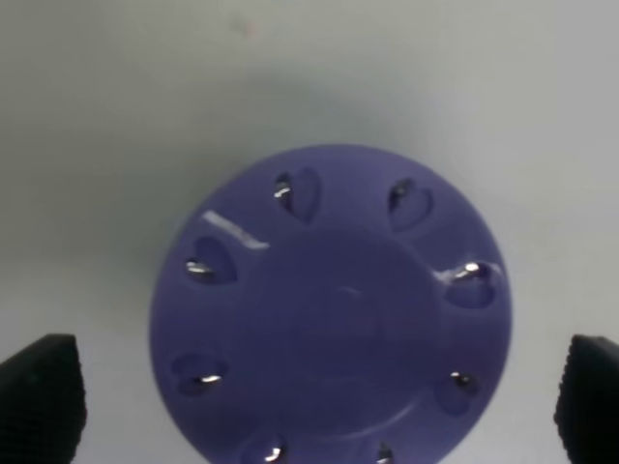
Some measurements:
* **distance camera to the spot at pixel (534,74):** 16.2 cm.
* **distance from camera to the spot at pixel (523,261):** 16.6 cm.
* **the spot at pixel (42,302) distance from viewpoint:** 15.5 cm.
